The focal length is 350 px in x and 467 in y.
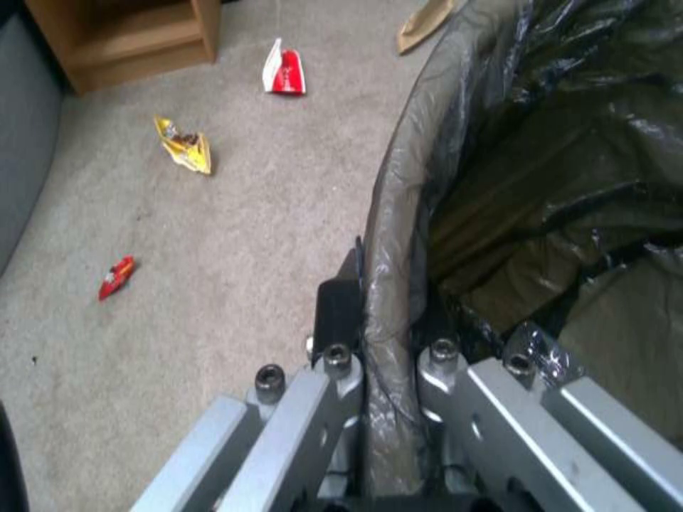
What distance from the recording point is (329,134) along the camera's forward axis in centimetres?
77.7

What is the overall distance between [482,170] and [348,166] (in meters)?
0.549

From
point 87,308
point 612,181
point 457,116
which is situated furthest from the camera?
point 87,308

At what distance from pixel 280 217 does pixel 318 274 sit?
0.131m

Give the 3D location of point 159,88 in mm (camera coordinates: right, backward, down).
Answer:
(-492, -941, -354)

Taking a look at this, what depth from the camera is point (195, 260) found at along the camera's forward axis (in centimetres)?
63.8

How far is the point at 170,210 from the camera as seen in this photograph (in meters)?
0.708

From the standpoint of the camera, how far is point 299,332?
21.48 inches

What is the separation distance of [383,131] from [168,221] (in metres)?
0.466

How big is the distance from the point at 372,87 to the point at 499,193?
71.9 centimetres

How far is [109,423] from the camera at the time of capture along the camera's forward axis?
1.659ft

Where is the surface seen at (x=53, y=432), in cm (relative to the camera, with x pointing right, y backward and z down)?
(-42.1, -50.7, 18.5)

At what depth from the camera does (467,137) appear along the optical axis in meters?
0.146

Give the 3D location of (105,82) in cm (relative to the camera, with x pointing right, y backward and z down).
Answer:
(-66.2, -97.2, -37.9)

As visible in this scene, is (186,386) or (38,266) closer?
(186,386)

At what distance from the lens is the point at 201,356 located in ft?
1.779

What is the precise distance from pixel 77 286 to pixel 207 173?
0.938ft

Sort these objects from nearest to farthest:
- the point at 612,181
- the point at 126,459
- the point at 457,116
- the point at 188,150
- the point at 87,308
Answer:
the point at 457,116 → the point at 612,181 → the point at 126,459 → the point at 87,308 → the point at 188,150

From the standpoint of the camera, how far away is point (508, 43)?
14.4cm

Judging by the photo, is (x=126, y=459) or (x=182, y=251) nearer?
(x=126, y=459)

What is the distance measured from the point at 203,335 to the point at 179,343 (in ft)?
0.125

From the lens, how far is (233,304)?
585mm

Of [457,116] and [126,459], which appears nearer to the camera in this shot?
[457,116]
